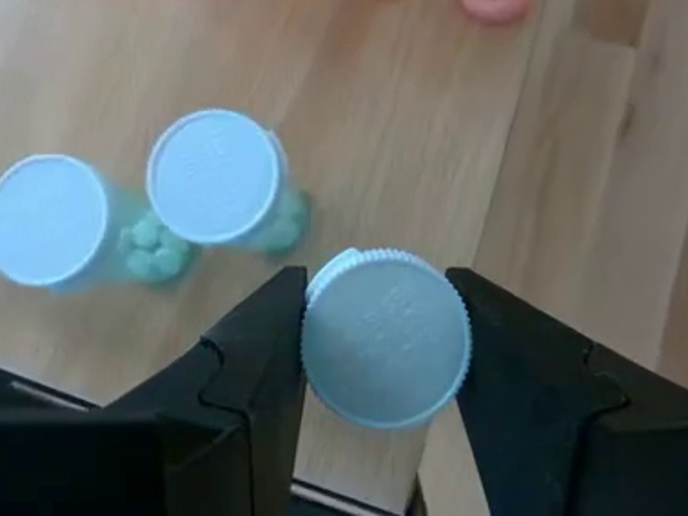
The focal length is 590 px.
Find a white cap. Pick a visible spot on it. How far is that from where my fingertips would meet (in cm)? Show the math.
Where the fingertips would meet: at (387, 296), depth ≈ 11.0 cm
White cap: at (387, 322), depth ≈ 8.9 cm
Forward = object depth - fingertip depth = 8.9 - 11.0 = -2.1 cm
Right of the fingertips ≈ -0.2 cm
Down from the fingertips ≈ 0.0 cm
Total distance = sqrt(forward^2 + right^2 + down^2) = sqrt((-2.1)^2 + (-0.2)^2 + 0.0^2) = 2.1 cm
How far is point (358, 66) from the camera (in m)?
0.18
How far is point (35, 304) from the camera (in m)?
0.17
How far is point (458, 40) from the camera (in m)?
0.18
